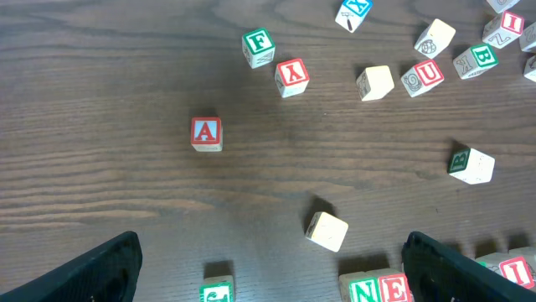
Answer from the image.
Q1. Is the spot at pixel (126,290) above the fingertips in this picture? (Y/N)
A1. N.

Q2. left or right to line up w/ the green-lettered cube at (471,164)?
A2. The answer is right.

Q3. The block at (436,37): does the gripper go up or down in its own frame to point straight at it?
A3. In gripper coordinates, the vertical direction toward the block at (436,37) is up.

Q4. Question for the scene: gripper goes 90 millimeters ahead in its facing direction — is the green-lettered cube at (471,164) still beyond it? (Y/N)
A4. Y

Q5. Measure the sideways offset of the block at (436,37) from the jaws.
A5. Looks like 211 millimeters right.

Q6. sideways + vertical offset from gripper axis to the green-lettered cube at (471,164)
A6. It's 228 millimeters right and 75 millimeters down in the gripper's frame.

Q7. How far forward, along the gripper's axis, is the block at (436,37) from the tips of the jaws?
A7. That'd be 299 millimeters.

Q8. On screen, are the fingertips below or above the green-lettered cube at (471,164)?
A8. In the camera image, the fingertips are below the green-lettered cube at (471,164).

